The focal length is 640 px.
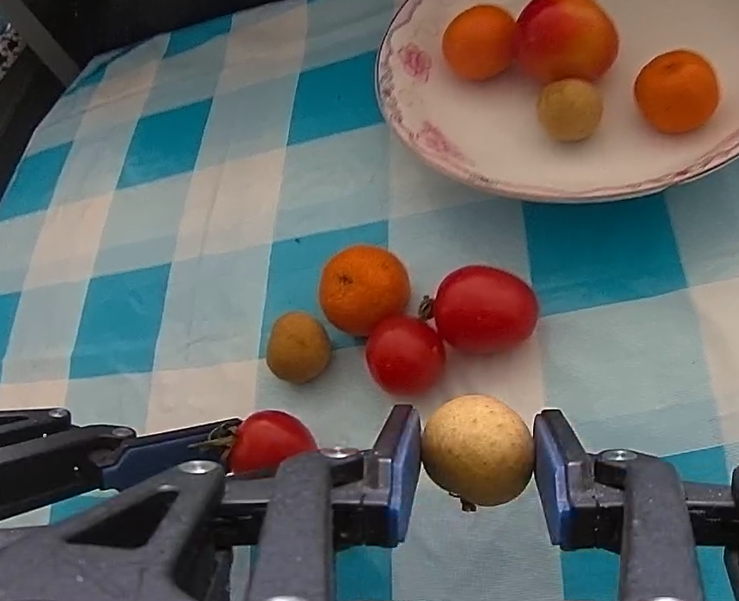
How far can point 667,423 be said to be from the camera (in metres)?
0.186

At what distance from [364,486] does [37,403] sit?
0.259 metres

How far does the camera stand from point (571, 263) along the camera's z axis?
0.742 feet

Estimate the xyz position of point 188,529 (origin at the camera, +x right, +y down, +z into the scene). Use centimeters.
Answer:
(-2.4, 2.9, 7.6)

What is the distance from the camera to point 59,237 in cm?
34.8

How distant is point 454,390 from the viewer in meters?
0.223

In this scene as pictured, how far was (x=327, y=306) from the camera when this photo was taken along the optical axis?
0.768 feet

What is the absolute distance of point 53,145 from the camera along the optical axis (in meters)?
0.401

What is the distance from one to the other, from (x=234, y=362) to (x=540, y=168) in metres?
0.146

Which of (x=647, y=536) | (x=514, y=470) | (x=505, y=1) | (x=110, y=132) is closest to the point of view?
(x=647, y=536)

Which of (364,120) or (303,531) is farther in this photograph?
(364,120)

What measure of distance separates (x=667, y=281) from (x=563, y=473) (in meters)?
0.132

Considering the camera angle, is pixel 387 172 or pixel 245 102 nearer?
pixel 387 172

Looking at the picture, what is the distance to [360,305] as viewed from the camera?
0.743 feet

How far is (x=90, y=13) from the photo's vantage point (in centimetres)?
41.0

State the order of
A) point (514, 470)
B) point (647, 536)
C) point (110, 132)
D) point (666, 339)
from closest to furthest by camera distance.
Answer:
point (647, 536) < point (514, 470) < point (666, 339) < point (110, 132)

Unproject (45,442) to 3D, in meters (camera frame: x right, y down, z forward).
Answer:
(-0.102, 0.044, 0.179)

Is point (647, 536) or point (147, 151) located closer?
point (647, 536)

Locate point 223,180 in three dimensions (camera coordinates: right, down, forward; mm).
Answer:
(-75, -60, 320)

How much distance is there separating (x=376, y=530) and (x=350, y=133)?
236mm

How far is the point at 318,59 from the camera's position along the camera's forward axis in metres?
0.341

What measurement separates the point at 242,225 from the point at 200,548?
0.233 meters
